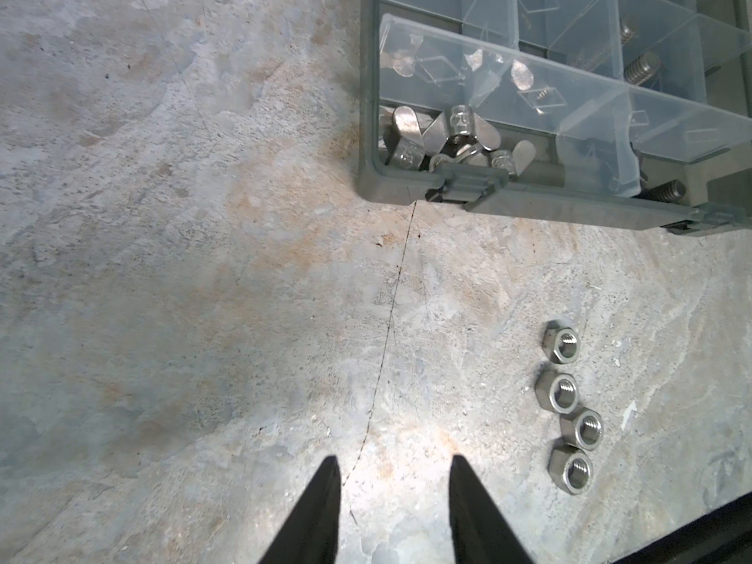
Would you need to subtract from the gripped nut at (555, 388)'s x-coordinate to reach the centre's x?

yes

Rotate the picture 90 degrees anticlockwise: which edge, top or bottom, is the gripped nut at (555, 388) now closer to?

top

